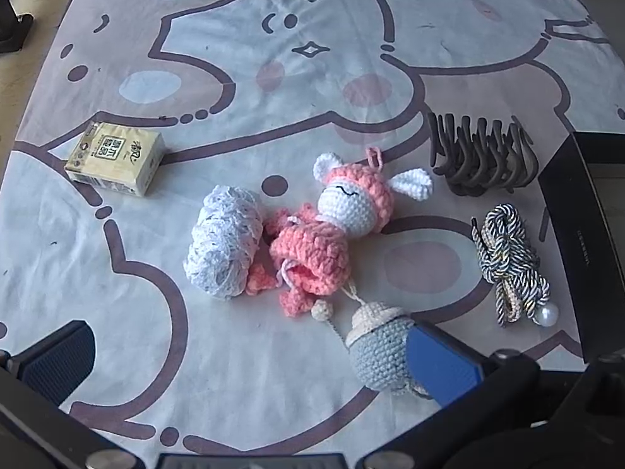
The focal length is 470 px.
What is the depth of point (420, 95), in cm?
42.7
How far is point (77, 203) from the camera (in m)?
0.40
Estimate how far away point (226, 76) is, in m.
0.45
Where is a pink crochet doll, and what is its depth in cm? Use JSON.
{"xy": [309, 249], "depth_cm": 30.2}
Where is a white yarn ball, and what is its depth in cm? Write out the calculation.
Pixel: (228, 229)
Edges: (207, 293), (241, 188)
Apparent size = sqrt((241 - 207)**2 + (293 - 188)**2) = 110 px
Real size ~ 8.1 cm
Distance from the camera = focal length * real size / apparent size = 470 * 8.1 / 110 = 34.6 cm
